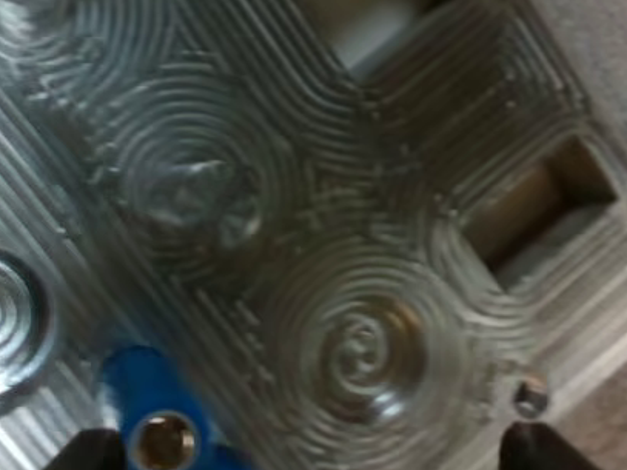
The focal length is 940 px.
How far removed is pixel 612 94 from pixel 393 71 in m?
0.114

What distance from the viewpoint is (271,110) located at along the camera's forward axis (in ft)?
0.705

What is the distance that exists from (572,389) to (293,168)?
9.5cm

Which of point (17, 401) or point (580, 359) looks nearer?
point (17, 401)

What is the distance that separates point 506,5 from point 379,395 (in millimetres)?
100

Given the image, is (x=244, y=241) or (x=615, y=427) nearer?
(x=244, y=241)

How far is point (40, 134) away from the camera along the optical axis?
0.201 metres

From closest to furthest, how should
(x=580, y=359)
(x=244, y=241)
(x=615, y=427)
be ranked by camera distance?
(x=244, y=241), (x=580, y=359), (x=615, y=427)

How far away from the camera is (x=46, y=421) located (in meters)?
0.207

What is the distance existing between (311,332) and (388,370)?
22mm

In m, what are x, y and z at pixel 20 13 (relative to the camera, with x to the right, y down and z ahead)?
(-0.062, -0.047, 0.197)

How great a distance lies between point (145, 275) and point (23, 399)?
0.125 ft

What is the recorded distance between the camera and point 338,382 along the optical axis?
0.227 metres

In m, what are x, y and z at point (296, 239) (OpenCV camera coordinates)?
(-0.004, 0.001, 0.220)

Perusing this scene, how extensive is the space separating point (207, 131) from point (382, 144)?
4.3cm

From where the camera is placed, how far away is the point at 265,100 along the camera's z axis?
0.704 feet

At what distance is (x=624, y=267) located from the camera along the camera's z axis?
0.248m

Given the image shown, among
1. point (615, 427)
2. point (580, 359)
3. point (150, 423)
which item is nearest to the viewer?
point (150, 423)

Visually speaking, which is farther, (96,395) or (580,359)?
(580,359)

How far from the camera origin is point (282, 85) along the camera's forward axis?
21.5 centimetres

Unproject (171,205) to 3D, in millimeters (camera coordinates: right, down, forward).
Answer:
(-32, -7, 210)

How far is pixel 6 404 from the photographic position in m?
0.205

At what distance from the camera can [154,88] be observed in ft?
0.679
